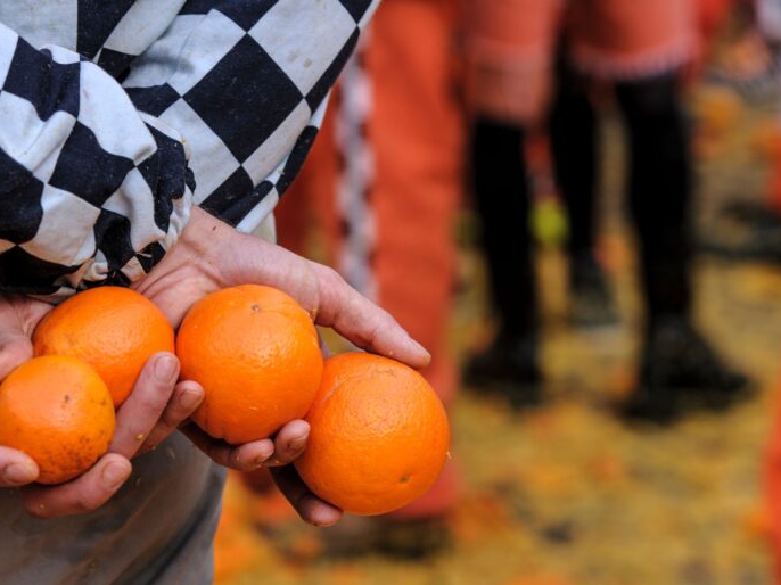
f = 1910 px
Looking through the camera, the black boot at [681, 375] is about 2.4 metres away.
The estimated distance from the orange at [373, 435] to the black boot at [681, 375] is 1.5 metres.
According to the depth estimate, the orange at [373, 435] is 1.0 metres from the camera.
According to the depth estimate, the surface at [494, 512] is 2.1 metres from the camera.
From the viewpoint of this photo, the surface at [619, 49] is 2.3 metres away.
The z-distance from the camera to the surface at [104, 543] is 1.0 metres.
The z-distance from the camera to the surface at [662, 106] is 2.3 metres.
